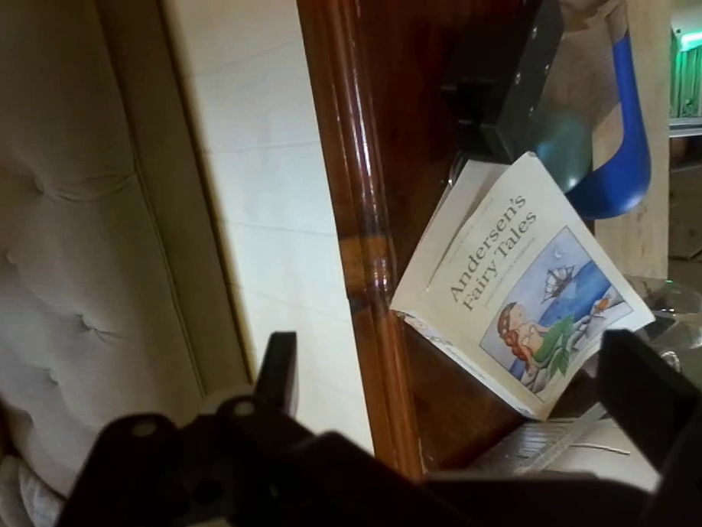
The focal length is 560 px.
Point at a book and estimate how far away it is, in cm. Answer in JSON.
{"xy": [527, 282], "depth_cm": 39.3}
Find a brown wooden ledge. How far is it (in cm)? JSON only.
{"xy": [411, 92], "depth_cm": 34.1}
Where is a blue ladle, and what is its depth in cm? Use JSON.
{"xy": [621, 168], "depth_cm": 42.5}
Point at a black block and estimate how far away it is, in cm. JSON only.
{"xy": [504, 77], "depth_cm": 32.1}
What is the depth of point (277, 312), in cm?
62.1
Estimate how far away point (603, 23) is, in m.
0.399
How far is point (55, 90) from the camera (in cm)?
52.8
